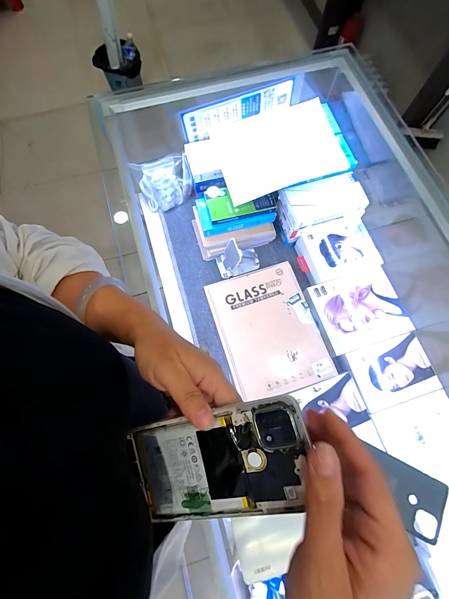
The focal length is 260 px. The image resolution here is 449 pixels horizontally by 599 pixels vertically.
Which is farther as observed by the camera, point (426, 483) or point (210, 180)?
point (210, 180)

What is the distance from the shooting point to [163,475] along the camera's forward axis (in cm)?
21.1

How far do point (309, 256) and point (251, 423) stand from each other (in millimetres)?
575

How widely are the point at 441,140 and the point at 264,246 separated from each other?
51.07 inches

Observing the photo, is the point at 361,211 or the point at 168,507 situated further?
the point at 361,211

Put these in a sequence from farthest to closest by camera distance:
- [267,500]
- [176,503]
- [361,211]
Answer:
1. [361,211]
2. [176,503]
3. [267,500]

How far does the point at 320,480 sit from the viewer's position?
0.145 m

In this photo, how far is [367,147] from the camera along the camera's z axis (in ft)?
2.211

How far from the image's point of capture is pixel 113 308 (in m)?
0.252

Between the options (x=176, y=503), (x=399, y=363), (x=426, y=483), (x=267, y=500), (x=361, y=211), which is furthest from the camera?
(x=361, y=211)

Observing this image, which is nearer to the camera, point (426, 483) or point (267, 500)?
point (267, 500)

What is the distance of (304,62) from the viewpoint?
583 mm

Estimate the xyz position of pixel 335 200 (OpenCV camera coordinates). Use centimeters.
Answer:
(27.1, -24.3, 64.7)

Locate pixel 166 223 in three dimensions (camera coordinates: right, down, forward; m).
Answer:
(-0.167, -0.217, 0.755)

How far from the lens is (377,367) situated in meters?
0.604

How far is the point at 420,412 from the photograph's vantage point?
0.580m

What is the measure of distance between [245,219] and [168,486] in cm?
59.2

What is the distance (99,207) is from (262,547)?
2022mm

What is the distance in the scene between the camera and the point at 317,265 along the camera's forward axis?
26.60 inches

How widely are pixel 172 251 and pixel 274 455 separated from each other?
628 mm

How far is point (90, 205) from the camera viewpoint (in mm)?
1847

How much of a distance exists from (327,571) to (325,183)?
70.4cm

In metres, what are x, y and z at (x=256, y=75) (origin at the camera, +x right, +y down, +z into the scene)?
(0.068, -0.480, 0.567)
